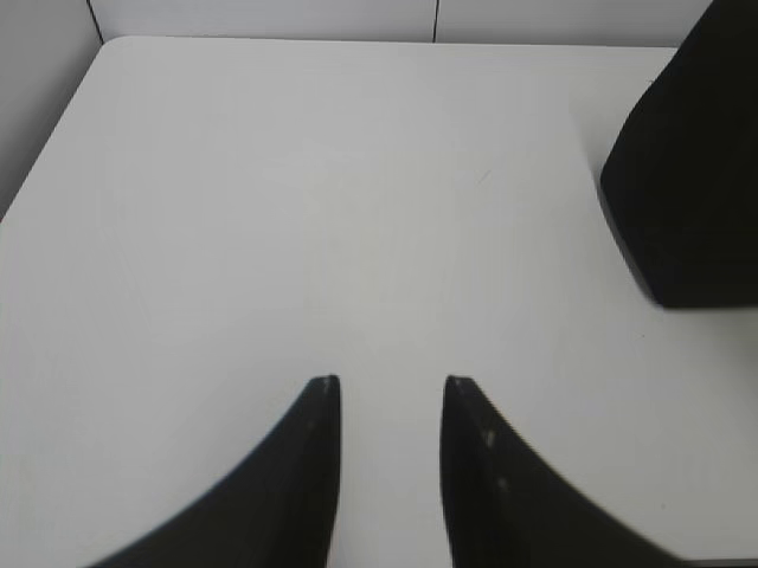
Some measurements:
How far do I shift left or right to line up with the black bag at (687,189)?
Right by 18.9 cm.

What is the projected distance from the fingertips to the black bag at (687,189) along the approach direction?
~26.3 cm.

